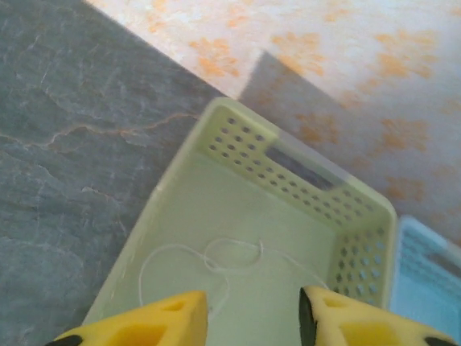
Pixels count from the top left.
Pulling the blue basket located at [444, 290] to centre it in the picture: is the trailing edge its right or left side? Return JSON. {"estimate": "right"}
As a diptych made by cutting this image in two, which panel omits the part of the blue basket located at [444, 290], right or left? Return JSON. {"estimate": "left"}
